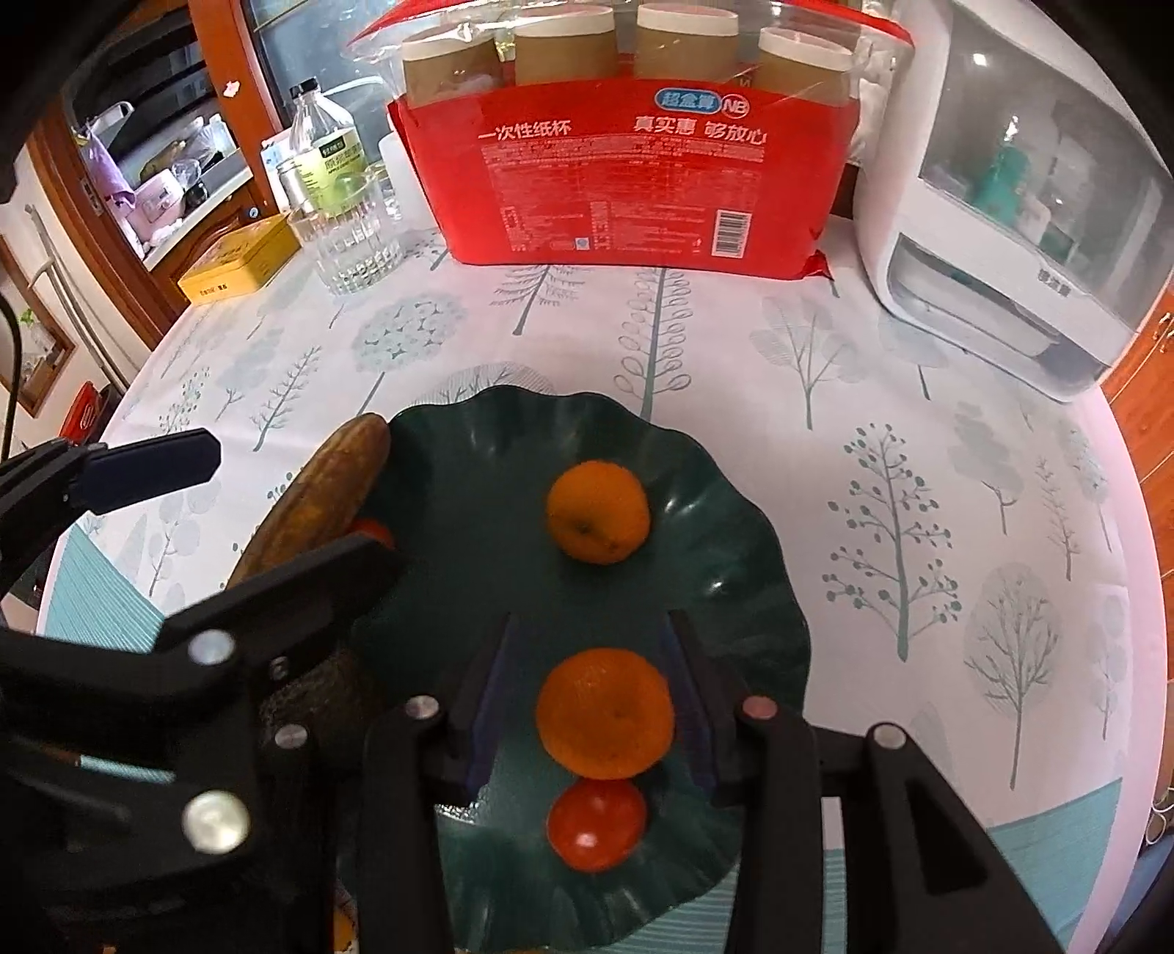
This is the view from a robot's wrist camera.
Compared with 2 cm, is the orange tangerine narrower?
No
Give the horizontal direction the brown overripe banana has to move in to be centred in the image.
right
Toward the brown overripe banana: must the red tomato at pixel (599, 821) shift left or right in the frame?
left
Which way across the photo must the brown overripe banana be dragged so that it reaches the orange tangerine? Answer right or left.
right
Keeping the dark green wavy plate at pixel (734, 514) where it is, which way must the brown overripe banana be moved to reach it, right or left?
right
